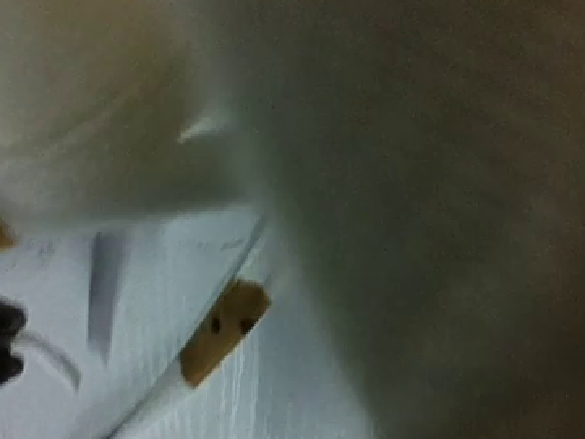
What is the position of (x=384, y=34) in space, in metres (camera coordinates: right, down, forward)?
(0.023, -0.048, 0.137)

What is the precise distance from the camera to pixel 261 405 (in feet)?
0.467

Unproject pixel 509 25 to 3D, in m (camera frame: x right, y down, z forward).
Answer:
(0.054, -0.050, 0.129)

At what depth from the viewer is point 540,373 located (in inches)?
4.90

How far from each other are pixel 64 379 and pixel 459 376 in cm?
11.9

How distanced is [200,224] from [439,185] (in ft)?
0.203

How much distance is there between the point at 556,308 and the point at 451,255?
3.0 cm

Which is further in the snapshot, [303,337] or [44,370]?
[44,370]

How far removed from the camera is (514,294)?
0.127 meters

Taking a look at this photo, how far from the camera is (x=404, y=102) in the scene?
0.135 meters

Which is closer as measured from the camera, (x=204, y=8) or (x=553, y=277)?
(x=553, y=277)

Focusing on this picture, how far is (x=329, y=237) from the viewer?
13.9 centimetres

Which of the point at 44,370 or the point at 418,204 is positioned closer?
the point at 418,204

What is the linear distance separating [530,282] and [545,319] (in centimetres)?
1.0

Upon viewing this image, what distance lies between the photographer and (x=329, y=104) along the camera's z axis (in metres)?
0.140

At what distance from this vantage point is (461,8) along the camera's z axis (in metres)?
0.132

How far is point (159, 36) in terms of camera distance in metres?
0.150

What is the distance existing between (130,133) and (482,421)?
4.77 inches

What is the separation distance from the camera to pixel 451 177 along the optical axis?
0.432ft

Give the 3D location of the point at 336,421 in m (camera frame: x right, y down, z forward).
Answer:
(0.011, 0.052, 0.136)
